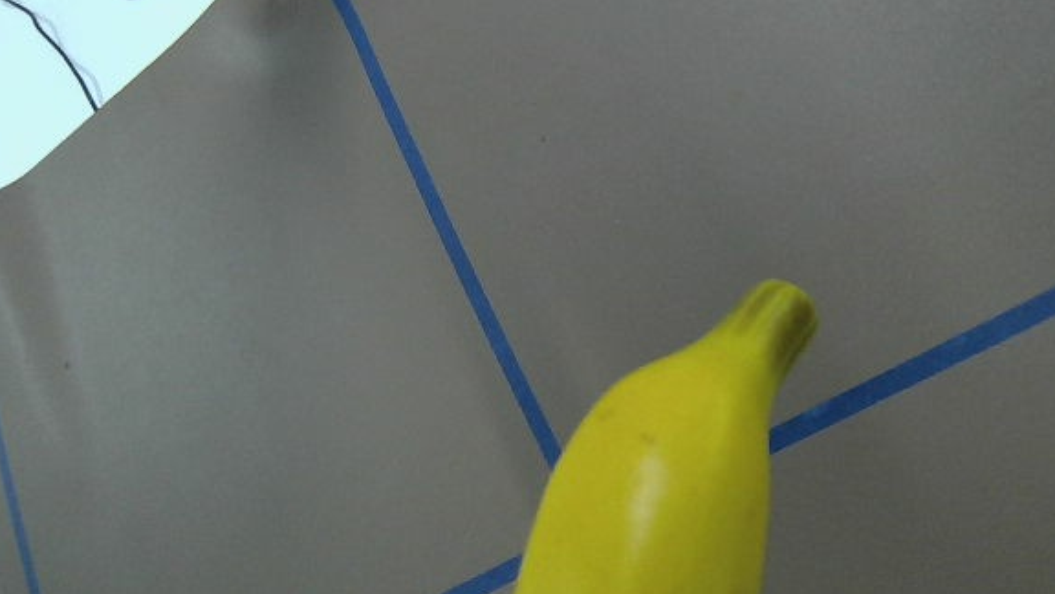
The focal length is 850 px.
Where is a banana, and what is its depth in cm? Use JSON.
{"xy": [643, 560], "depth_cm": 12.4}
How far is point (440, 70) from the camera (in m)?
0.481
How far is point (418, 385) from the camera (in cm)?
46.3
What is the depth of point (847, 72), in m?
0.385
